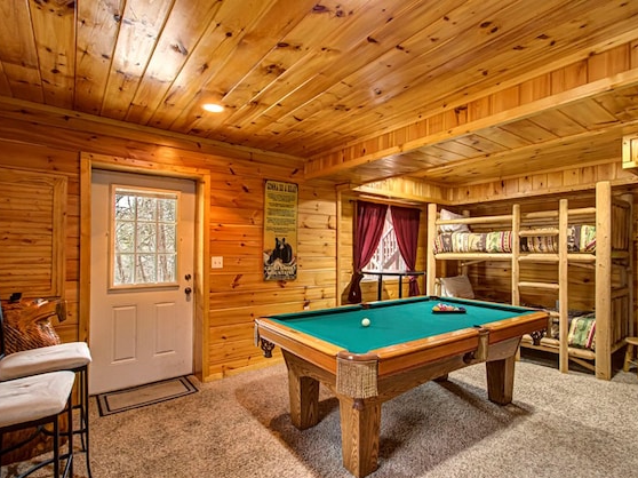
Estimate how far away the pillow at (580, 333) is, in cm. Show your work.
Opposite edges: (582, 315), (582, 348)
True size: about 35.4 cm
Size in pixels = 348 - 315 = 33 px
Focal length: about 340 px
Distance = focal length * true size / size in pixels = 340 * 35.4 / 33 = 364.7 cm
